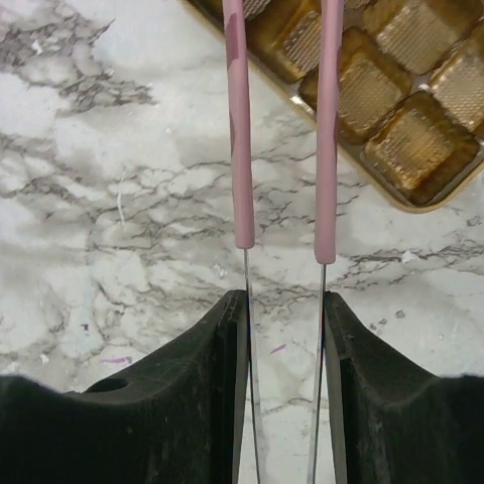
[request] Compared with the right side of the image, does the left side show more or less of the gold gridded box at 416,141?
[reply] less
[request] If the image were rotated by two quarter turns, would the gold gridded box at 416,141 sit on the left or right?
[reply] left
